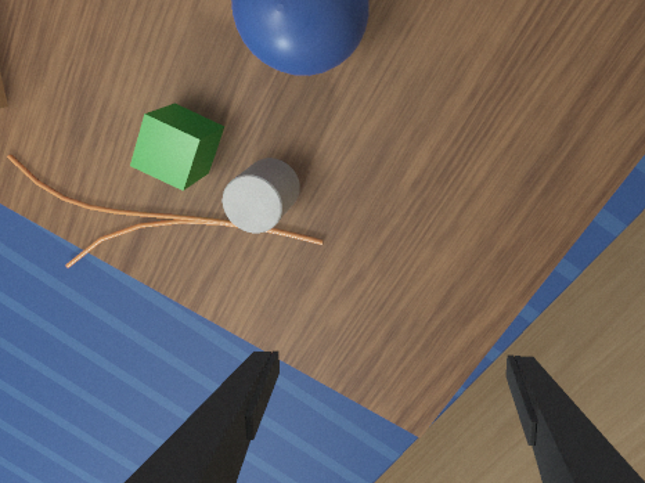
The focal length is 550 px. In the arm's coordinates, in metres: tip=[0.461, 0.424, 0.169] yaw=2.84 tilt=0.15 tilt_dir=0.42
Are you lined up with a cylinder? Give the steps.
Cylinder: pixel (260, 195)
Where the gripper would land: (429, 181)
Offset right in the image ~ -0.091 m
Offset up in the image ~ 0.000 m
Image right, in the arm's axes = (cos(yaw), sin(yaw)) = (cos(2.84), sin(2.84)) = (-0.955, 0.297)
Image up, in the arm's axes = (-sin(yaw), cos(yaw)) = (-0.297, -0.955)
Move = offset right * image right + offset up * image up = -0.091 * (-0.955, 0.297) + 0.000 * (-0.297, -0.955) = (0.087, -0.027) m
Target = tip + move = (0.461, 0.424) + (0.087, -0.027) = (0.548, 0.397) m
Distance to move = sqrt(0.087**2 + (-0.027)**2) = 0.091 m
Lined up (within 0.02 m)? 0.091 >= 0.02, so no
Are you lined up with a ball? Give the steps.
Ball: pixel (299, 3)
Where the gripper would land: (429, 181)
Offset right in the image ~ -0.055 m
Offset up in the image ~ 0.101 m
Image right, in the arm's axes = (cos(yaw), sin(yaw)) = (cos(2.84), sin(2.84)) = (-0.955, 0.297)
Image up, in the arm's axes = (-sin(yaw), cos(yaw)) = (-0.297, -0.955)
Move = offset right * image right + offset up * image up = -0.055 * (-0.955, 0.297) + 0.101 * (-0.297, -0.955) = (0.023, -0.113) m
Target = tip + move = (0.461, 0.424) + (0.023, -0.113) = (0.484, 0.311) m
Distance to move = sqrt(0.023**2 + (-0.113)**2) = 0.115 m
Lined up (within 0.02 m)? 0.115 >= 0.02, so no
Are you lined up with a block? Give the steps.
Block: pixel (176, 146)
Where the gripper would land: (429, 181)
Offset right in the image ~ -0.139 m
Offset up in the image ~ 0.026 m
Image right, in the arm's axes = (cos(yaw), sin(yaw)) = (cos(2.84), sin(2.84)) = (-0.955, 0.297)
Image up, in the arm's axes = (-sin(yaw), cos(yaw)) = (-0.297, -0.955)
Move = offset right * image right + offset up * image up = -0.139 * (-0.955, 0.297) + 0.026 * (-0.297, -0.955) = (0.125, -0.066) m
Target = tip + move = (0.461, 0.424) + (0.125, -0.066) = (0.586, 0.358) m
Distance to move = sqrt(0.125**2 + (-0.066)**2) = 0.141 m
Lined up (within 0.02 m)? 0.141 >= 0.02, so no
